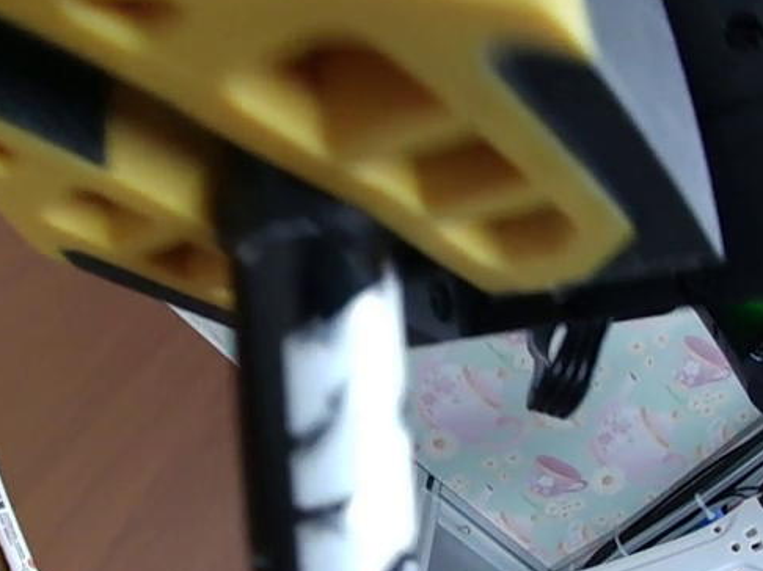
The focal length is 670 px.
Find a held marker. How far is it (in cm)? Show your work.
Position in the image: (341, 480)
Opposite edges: (245, 493), (414, 479)
Size in pixels = √((414 - 245)² + (493 - 479)²) = 170 px
Actual size ≈ 1.3 cm
Depth = focal length × actual size / size in pixels = 670 × 1.3 / 170 = 5.1 cm
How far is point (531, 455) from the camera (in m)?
0.682
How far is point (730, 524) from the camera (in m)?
0.355
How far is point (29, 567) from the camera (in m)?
0.325
